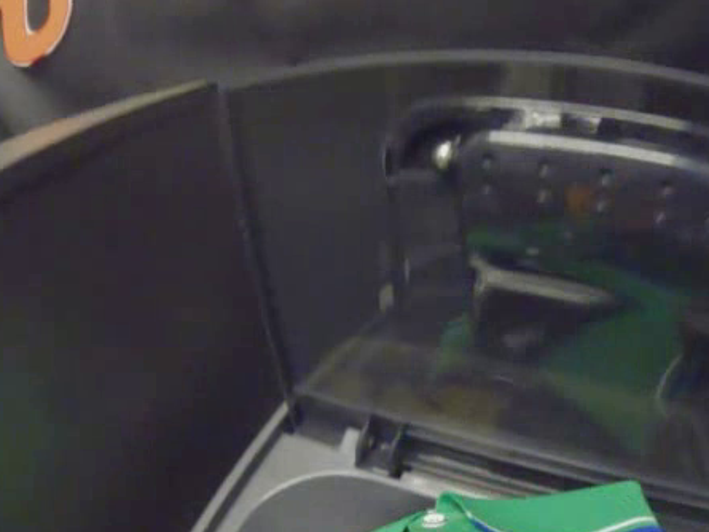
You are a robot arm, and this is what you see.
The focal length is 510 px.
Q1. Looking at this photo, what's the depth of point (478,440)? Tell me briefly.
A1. Its depth is about 24.6 cm.

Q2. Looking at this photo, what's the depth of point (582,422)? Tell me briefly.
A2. Its depth is about 20.9 cm.

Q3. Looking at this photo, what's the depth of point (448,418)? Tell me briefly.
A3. Its depth is about 25.1 cm.

